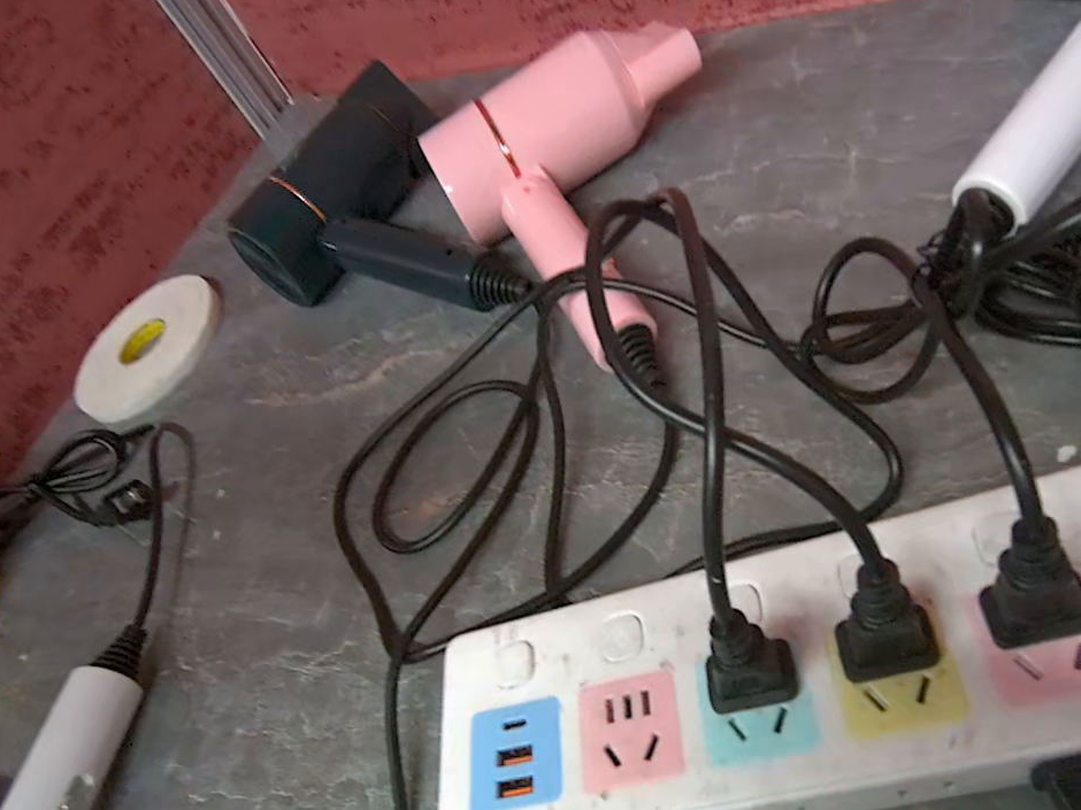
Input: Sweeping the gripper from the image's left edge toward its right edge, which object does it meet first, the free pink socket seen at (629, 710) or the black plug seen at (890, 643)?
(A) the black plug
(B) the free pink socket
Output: B
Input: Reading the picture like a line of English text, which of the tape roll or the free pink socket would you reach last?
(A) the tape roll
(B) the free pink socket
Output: B
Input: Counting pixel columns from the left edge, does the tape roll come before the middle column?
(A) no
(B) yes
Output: B
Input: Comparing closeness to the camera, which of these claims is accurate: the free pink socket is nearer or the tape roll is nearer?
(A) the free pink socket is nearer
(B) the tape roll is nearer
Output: A
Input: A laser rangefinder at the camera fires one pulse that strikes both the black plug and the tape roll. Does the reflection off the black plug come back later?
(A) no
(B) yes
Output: A
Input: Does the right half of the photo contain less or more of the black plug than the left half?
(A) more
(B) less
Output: A
